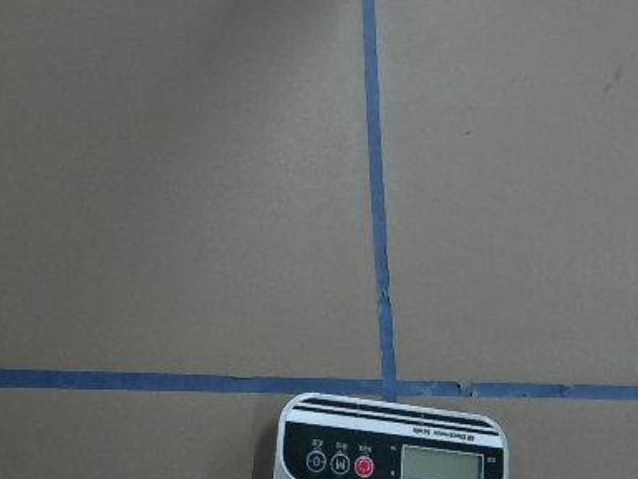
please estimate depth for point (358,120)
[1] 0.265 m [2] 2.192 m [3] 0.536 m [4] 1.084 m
3
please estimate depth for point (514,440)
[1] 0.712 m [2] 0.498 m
2
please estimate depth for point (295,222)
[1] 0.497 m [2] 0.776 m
1
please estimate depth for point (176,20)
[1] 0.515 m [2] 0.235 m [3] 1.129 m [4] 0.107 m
1
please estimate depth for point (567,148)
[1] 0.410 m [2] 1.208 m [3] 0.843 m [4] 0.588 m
4
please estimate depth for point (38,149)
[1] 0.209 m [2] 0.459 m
2
